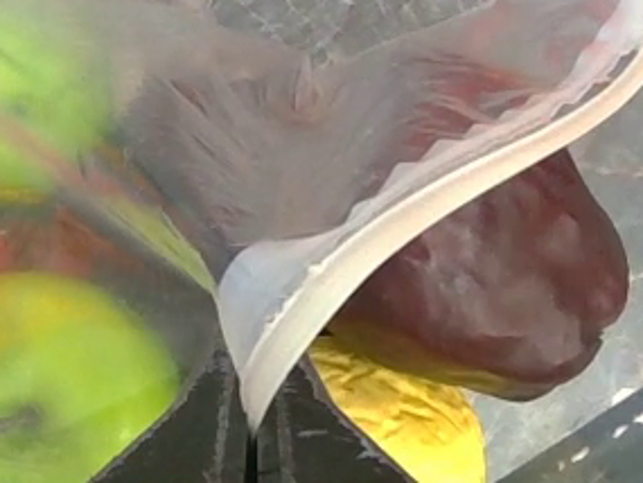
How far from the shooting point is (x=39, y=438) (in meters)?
0.217

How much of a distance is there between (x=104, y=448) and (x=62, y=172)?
86 mm

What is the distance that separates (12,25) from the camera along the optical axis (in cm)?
27.9

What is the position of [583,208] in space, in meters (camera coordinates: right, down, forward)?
(0.058, -0.007, 0.222)

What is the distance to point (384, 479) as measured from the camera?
9.0 centimetres

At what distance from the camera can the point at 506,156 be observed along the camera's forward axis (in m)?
0.142

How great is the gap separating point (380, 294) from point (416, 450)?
1.90 inches

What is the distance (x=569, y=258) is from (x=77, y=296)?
0.115 meters

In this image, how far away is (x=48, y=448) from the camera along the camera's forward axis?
0.217 meters

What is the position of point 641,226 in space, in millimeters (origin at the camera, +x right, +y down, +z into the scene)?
(131, -6, 409)

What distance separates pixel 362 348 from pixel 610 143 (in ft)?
0.724

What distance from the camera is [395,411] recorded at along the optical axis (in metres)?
0.236

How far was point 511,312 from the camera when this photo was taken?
21.2cm

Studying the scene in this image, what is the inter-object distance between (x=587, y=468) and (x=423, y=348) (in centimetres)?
21.1

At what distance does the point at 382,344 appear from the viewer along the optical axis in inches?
8.62

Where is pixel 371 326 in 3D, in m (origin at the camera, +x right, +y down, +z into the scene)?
(0.010, 0.018, 0.215)

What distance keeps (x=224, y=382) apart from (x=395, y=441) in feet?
0.403

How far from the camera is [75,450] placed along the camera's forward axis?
21.8 cm
